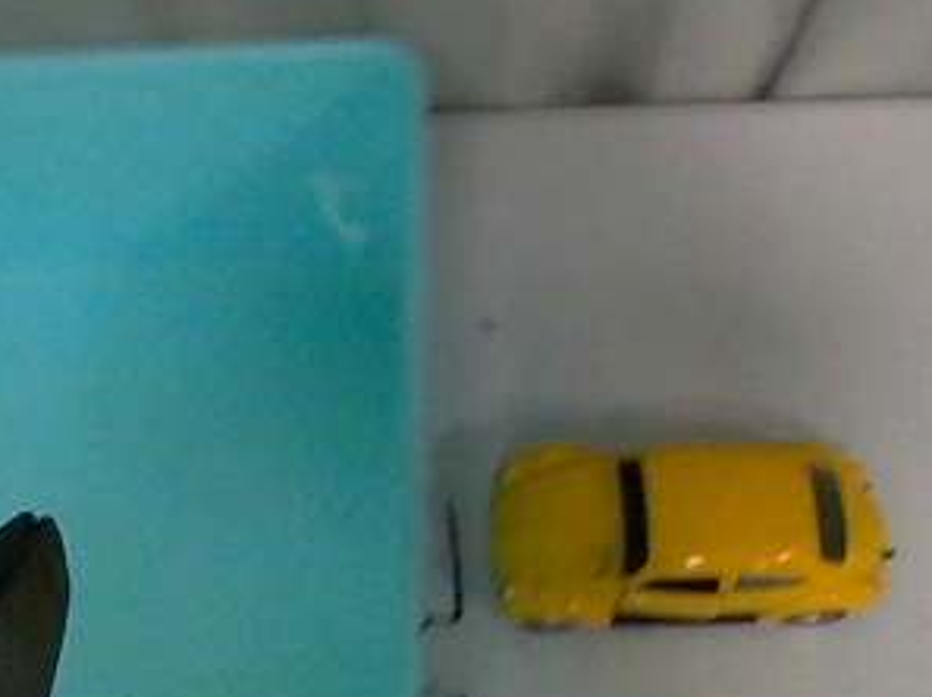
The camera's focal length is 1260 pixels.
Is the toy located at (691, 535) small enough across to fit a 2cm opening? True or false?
False.

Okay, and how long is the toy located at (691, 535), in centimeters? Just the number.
10.2

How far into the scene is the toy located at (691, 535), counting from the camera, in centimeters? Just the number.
30.9

